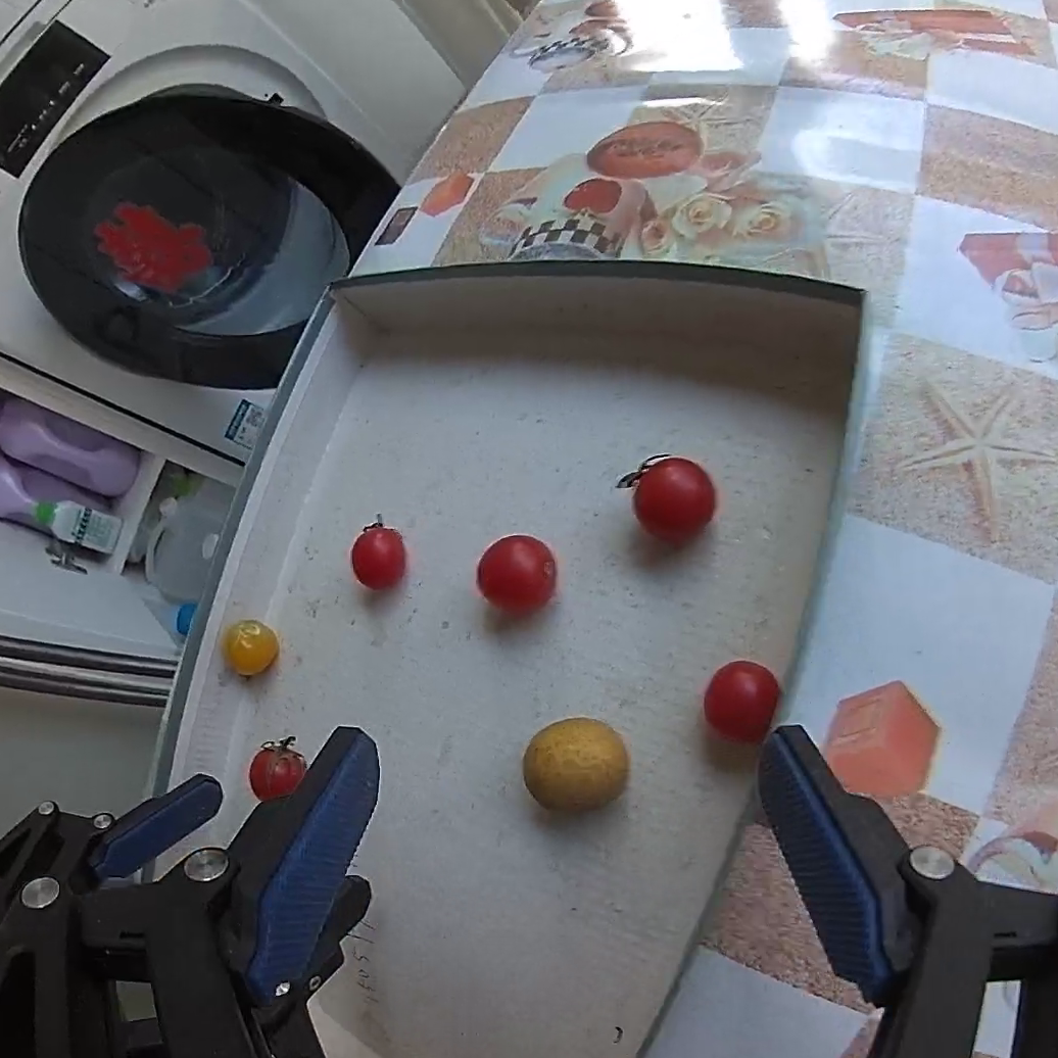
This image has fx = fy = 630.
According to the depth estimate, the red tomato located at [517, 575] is 17.4 centimetres from the camera.
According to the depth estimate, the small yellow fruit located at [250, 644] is 22.2 centimetres from the camera.
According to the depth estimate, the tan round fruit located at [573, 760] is 15.0 centimetres from the camera.
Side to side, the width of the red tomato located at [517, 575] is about 2.2 centimetres.
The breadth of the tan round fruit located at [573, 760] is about 2.7 centimetres.
